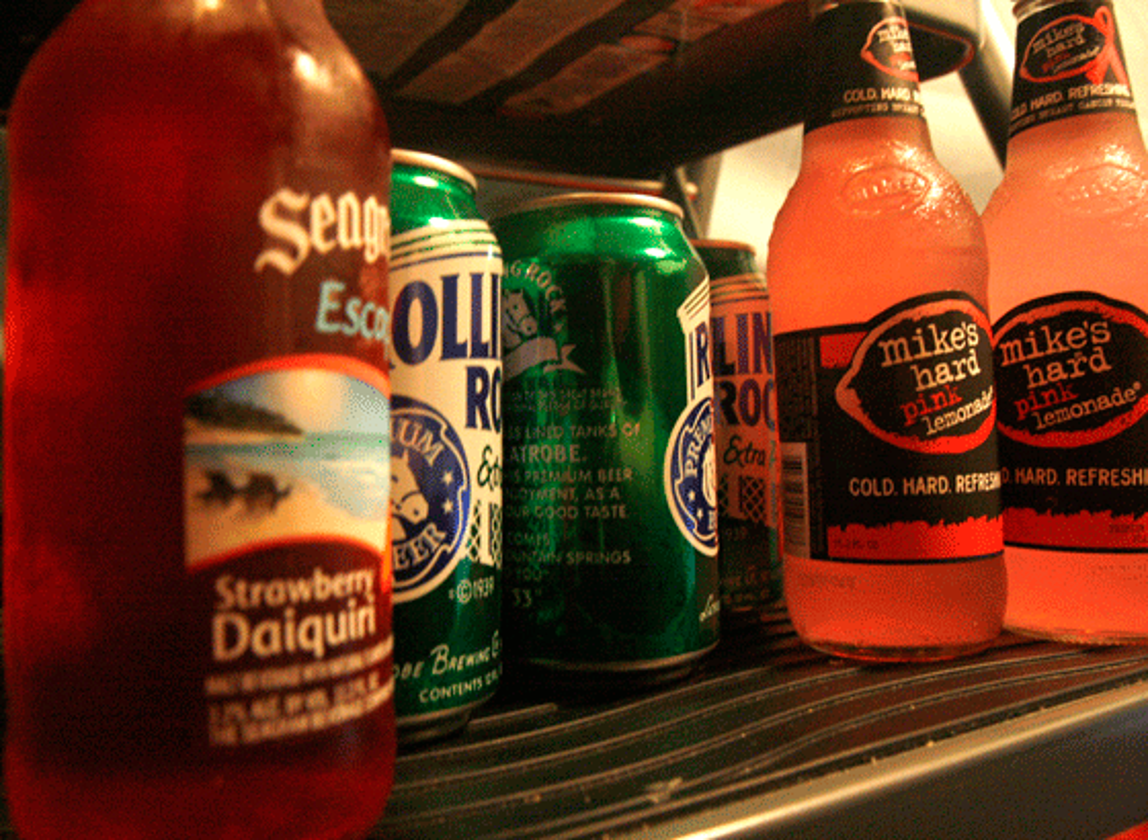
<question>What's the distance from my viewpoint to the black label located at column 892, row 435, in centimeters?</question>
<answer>The black label located at column 892, row 435 sits about 30 centimeters away.</answer>
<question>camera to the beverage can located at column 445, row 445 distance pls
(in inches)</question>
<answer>10 inches from the camera.</answer>
